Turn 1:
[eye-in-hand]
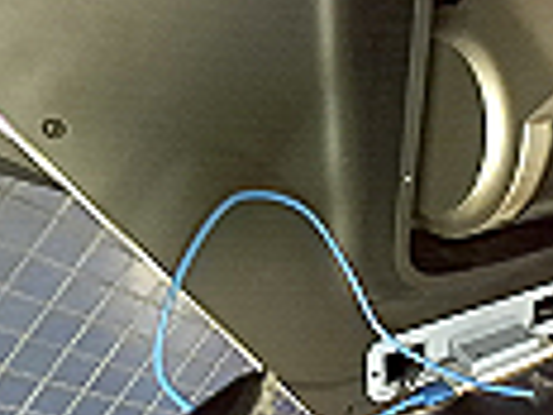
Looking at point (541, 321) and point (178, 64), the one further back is point (541, 321).
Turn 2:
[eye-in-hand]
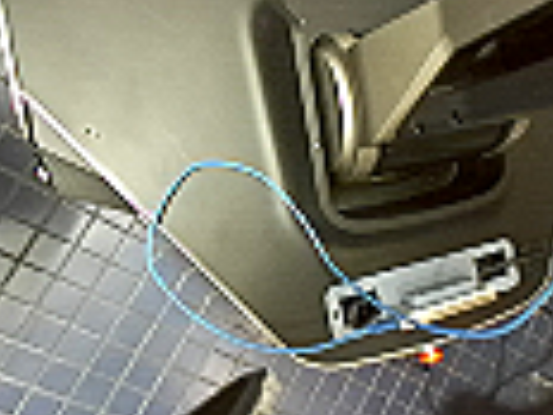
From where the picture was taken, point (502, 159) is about 41.7 centimeters away.
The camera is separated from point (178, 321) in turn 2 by 69.1 centimeters.
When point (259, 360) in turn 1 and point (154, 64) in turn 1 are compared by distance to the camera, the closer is point (154, 64) in turn 1.
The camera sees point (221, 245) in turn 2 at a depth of 37.5 centimeters.
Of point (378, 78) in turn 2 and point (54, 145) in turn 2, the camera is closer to point (378, 78) in turn 2.
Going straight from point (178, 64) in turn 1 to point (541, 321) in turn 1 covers 36.4 centimeters.
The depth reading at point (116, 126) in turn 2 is 36.2 centimeters.
